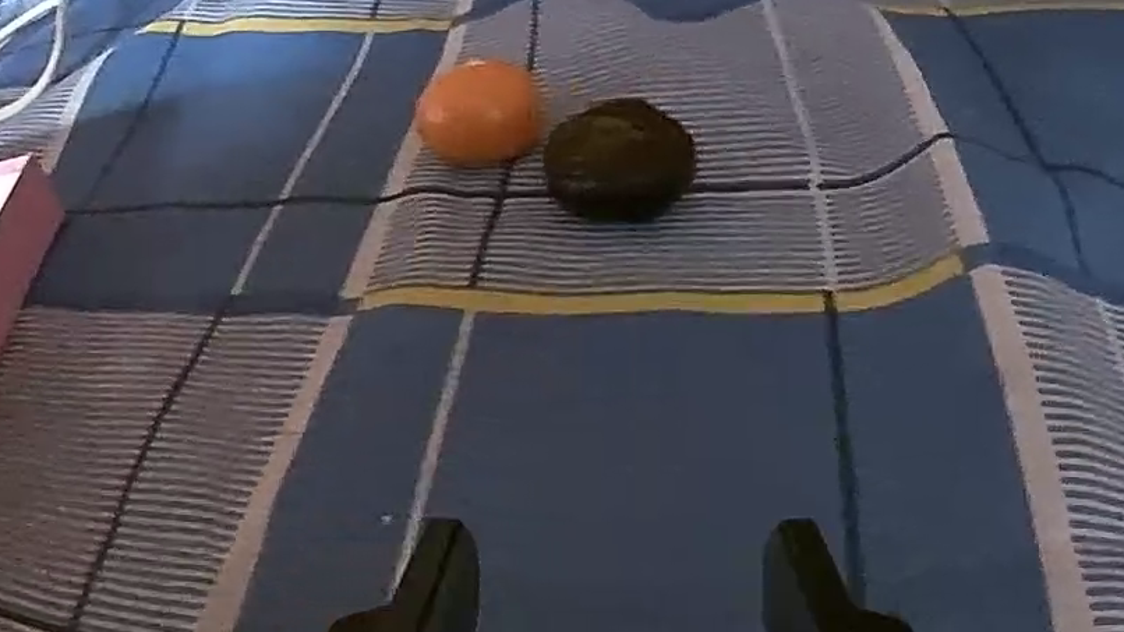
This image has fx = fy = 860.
Confirm or deny: the dark round fruit is wider than 0.83 inches. Yes or no?
=> Yes
